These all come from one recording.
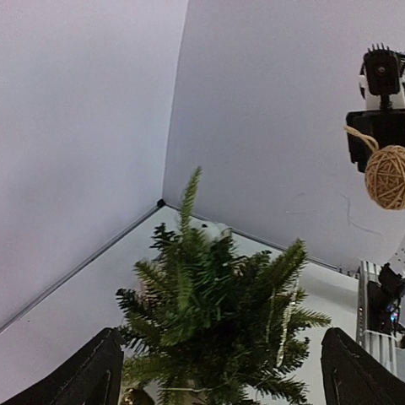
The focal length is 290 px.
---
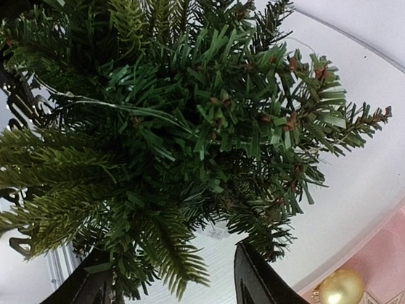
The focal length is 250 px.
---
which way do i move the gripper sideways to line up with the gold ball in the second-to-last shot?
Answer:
right
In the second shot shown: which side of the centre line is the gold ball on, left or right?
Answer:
right
